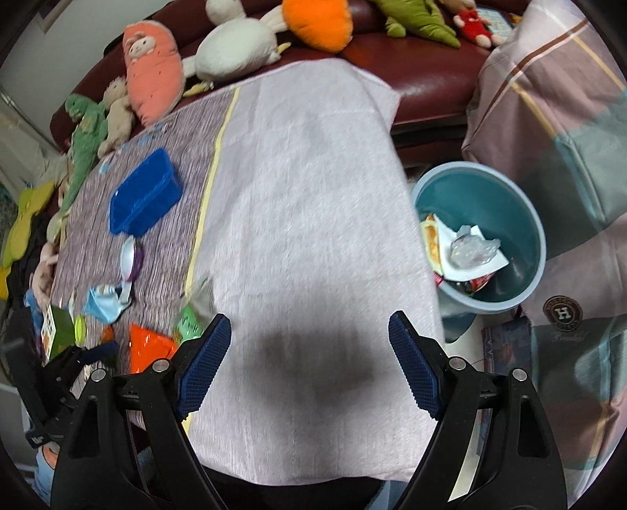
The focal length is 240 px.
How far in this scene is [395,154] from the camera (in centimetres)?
28.1

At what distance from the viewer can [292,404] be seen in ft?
0.625

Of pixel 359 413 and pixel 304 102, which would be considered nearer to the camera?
pixel 359 413

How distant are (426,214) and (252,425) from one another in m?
0.412

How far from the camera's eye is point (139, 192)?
0.356m

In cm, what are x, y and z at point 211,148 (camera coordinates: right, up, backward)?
(-17.2, 18.1, -36.7)

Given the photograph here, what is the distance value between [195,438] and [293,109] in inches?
19.24

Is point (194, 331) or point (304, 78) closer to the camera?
point (194, 331)

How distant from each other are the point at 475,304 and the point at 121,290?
1.560ft

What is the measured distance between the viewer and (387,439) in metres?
0.159

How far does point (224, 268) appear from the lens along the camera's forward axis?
0.263 m

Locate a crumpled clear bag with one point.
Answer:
(472, 251)

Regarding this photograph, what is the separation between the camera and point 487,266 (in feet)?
1.000

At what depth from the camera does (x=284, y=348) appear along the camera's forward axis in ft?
0.701

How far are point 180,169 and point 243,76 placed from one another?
0.420 metres

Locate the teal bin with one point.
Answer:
(521, 212)

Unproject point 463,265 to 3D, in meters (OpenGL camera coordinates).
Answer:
(0.239, -0.019, -0.320)

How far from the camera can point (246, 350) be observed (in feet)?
0.723

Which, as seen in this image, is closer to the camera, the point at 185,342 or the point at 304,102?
the point at 185,342
